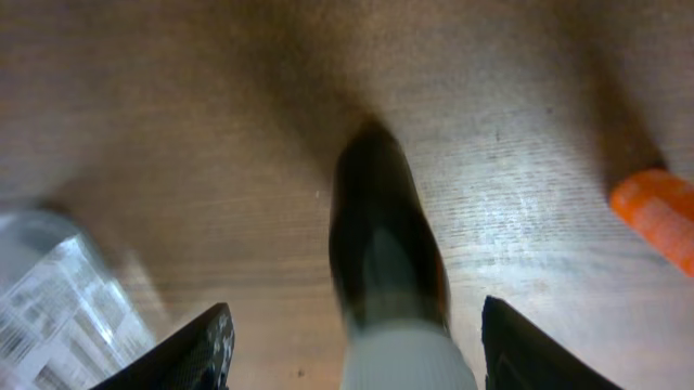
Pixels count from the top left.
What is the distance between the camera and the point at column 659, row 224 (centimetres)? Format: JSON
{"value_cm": 14.3}

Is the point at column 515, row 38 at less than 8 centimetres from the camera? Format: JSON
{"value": false}

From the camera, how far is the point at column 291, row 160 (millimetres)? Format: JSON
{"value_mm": 156}

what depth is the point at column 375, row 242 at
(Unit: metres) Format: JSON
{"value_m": 0.099}

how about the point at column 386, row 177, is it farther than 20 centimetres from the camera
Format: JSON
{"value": false}

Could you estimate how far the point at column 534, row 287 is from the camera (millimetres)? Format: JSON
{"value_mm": 197}

